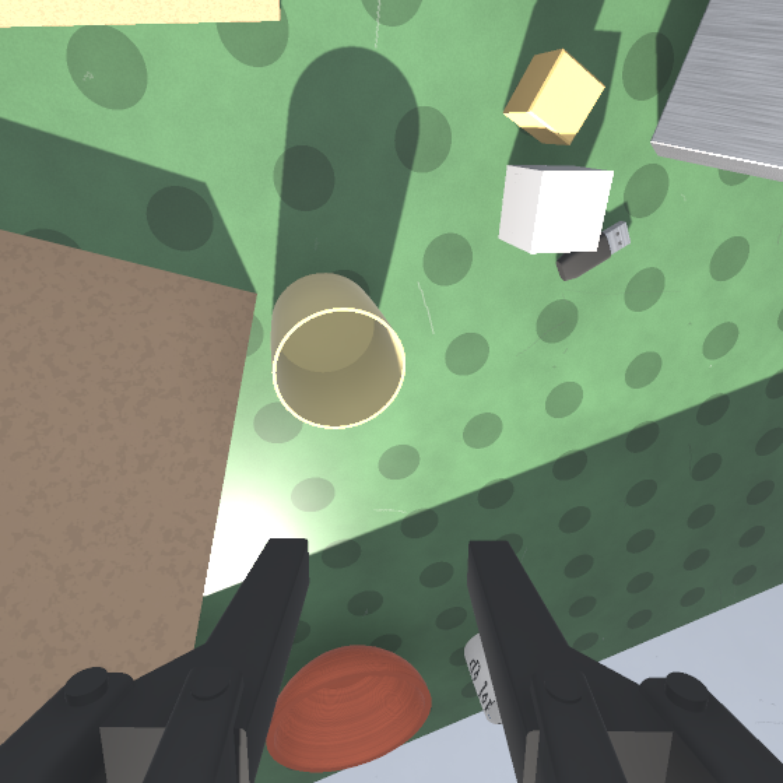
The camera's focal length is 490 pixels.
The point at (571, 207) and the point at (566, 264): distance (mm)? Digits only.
45
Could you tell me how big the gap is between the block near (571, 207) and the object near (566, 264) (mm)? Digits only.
8
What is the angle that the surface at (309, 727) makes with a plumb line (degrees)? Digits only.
39
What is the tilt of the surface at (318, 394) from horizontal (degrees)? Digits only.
89
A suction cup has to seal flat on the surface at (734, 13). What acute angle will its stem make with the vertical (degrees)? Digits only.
48
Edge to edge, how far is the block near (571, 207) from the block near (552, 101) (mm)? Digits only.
9
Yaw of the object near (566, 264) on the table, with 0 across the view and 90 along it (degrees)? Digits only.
28
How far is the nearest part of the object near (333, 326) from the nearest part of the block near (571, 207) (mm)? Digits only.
68
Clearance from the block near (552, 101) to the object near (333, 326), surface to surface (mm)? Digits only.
95
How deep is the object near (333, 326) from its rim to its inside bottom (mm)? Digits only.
49
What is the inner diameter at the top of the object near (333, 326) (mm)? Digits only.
49
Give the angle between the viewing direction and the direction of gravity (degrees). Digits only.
32
